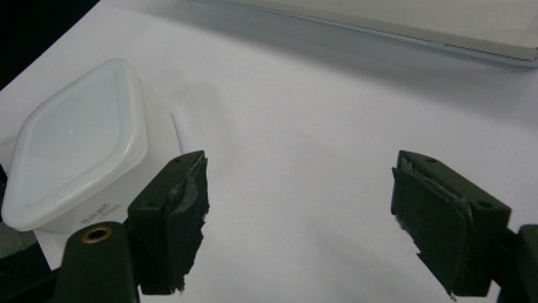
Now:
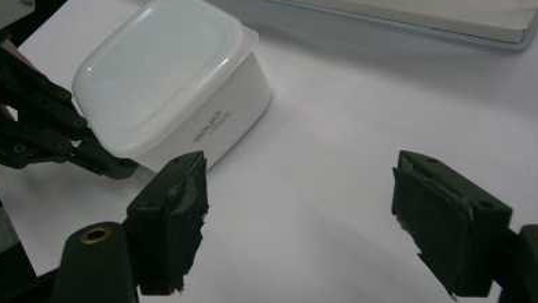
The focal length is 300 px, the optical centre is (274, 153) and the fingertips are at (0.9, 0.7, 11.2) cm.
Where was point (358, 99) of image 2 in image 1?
[363, 109]
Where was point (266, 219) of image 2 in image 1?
[265, 224]
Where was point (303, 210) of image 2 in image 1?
[302, 214]
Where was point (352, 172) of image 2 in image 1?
[353, 178]
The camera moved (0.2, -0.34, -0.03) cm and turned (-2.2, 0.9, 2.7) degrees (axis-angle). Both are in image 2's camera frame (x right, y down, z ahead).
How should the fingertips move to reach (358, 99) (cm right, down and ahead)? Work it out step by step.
Same point in image 1: (363, 109)
Lens distortion: small
Corrected for the turn = (363, 109) rotated by (2.2, -0.9, -2.7) degrees = (356, 93)
Disparity in y = 93 - 99 = -6 px, too small to triangulate
Depth by eye ≈ 20.3 cm
Right of the camera = (x - centre x) × depth / focal length = (358 - 274) × 20.3 / 300 = 5.7 cm
Down from the camera = (y - centre y) × depth / focal length = (99 - 153) × 20.3 / 300 = -3.7 cm
Offset = (right, down, depth) - fingertips = (5.7, -3.7, 20.3) - (0.9, 0.7, 11.2) = (4.8, -4.4, 9.1) cm
Between the fingers? no
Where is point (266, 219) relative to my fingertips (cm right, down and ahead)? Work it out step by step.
Same point in image 1: (265, 224)
Lens distortion: small
Corrected for the turn = (265, 224) rotated by (2.2, -0.9, -2.7) degrees = (263, 212)
Disparity in y = 212 - 219 = -7 px, too small to triangulate
Depth by eye ≈ 18.9 cm
Right of the camera = (x - centre x) × depth / focal length = (266 - 274) × 18.9 / 300 = -0.5 cm
Down from the camera = (y - centre y) × depth / focal length = (219 - 153) × 18.9 / 300 = 4.2 cm
Offset = (right, down, depth) - fingertips = (-0.5, 4.2, 18.9) - (0.9, 0.7, 11.2) = (-1.4, 3.5, 7.7) cm
Between the fingers? no
